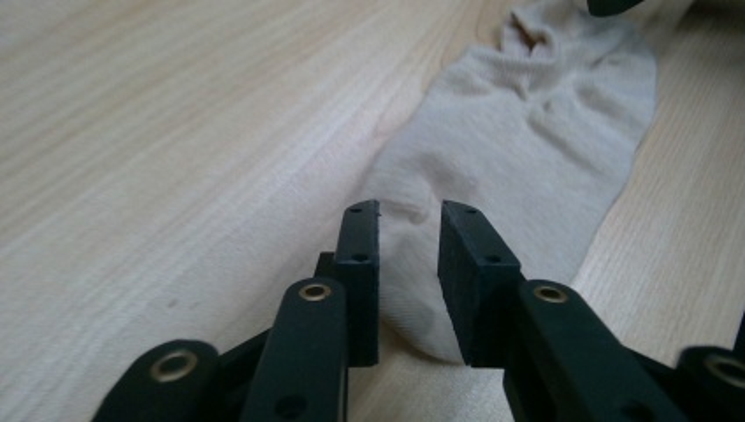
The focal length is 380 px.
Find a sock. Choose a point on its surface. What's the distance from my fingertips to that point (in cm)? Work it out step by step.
Where the fingertips would meet: at (405, 236), depth ≈ 11.4 cm
Sock: at (515, 143), depth ≈ 14.6 cm
Ahead = object depth − fingertip depth = 14.6 − 11.4 = 3.2 cm
Right of the fingertips ≈ 4.5 cm
Down from the fingertips ≈ -3.4 cm
Straight-line distance = √(ahead² + right² + down²) = √(3.2² + 4.5² + (-3.4)²) = 6.5 cm
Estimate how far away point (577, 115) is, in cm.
15.2
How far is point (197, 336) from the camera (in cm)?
10.8
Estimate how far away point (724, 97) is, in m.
0.179
